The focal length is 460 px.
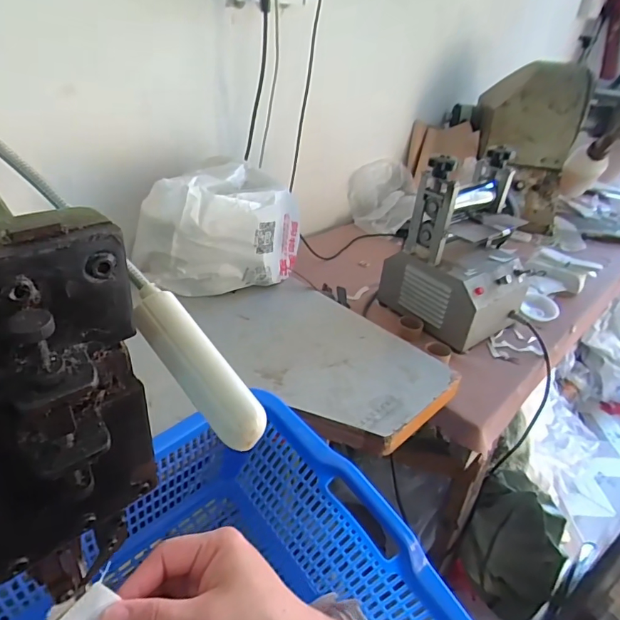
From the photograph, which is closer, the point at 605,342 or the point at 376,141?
the point at 376,141

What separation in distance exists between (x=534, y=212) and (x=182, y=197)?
3.272ft

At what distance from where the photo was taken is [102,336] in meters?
0.176

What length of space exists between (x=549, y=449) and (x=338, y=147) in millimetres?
1020

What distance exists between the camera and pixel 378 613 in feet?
1.671

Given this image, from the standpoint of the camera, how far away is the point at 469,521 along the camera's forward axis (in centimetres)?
92.9

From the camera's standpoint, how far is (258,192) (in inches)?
28.72

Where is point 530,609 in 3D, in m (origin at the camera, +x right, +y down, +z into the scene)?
(0.469, 0.637, 0.972)

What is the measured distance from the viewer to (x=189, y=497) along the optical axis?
57.7 cm

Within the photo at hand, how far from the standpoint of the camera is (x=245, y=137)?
2.885ft

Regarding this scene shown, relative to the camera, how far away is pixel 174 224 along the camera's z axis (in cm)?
65.4

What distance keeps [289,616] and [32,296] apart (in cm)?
23.0

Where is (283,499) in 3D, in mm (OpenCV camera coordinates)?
(-34, 239, 579)

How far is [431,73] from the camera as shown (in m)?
1.261

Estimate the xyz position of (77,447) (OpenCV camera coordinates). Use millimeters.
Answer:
(-88, 52, 173)

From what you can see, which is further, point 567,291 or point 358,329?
point 567,291

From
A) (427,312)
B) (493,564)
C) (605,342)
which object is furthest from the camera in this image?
(605,342)

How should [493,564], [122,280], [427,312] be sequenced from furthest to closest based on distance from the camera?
[493,564] > [427,312] > [122,280]

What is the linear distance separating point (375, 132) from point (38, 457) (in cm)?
116.8

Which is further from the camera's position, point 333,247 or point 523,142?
point 523,142

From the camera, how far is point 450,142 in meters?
1.340

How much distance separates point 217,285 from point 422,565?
50.2 centimetres

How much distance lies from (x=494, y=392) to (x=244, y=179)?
527 millimetres
